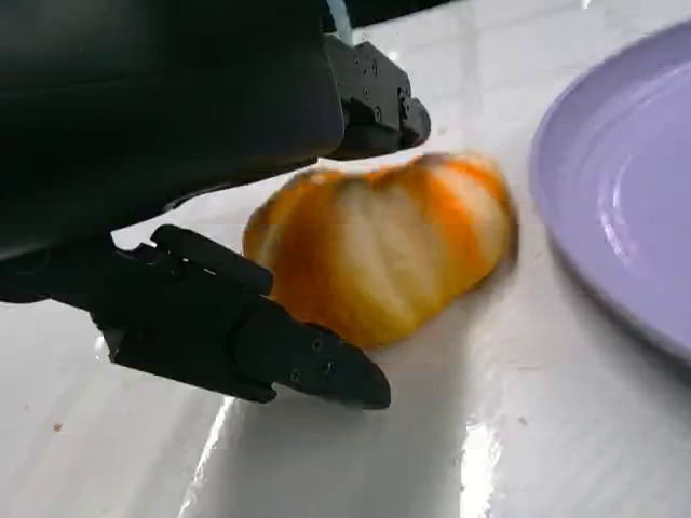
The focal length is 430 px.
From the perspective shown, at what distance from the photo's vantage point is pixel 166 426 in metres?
0.17

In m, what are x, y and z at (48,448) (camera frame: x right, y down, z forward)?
(-0.131, 0.082, 0.182)

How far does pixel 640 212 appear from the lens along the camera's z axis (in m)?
0.16

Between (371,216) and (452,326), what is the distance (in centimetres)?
5.1

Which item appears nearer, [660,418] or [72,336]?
[660,418]

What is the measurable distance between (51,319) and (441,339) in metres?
0.23

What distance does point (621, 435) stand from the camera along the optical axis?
115mm

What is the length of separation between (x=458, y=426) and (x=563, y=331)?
4.8 cm

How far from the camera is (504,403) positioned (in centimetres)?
13.2

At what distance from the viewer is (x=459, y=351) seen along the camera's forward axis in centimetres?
15.0

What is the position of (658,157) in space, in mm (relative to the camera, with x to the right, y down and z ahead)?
(124, -42, 170)

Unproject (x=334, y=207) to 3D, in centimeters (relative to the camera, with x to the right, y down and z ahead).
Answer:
(-0.6, -1.8, 14.6)

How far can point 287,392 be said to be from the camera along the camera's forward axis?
162 millimetres

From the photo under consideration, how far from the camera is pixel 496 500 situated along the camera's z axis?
114 mm

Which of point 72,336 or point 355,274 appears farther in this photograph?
point 72,336

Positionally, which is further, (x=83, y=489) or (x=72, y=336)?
(x=72, y=336)

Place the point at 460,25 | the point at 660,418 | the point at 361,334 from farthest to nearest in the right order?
the point at 460,25
the point at 361,334
the point at 660,418

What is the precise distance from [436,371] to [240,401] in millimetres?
77

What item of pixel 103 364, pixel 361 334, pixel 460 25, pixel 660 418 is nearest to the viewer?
pixel 660 418

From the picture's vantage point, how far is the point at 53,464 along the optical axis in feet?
0.57

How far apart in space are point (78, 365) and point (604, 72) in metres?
0.28

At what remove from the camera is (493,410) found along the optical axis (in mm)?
131

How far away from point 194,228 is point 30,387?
0.12 meters
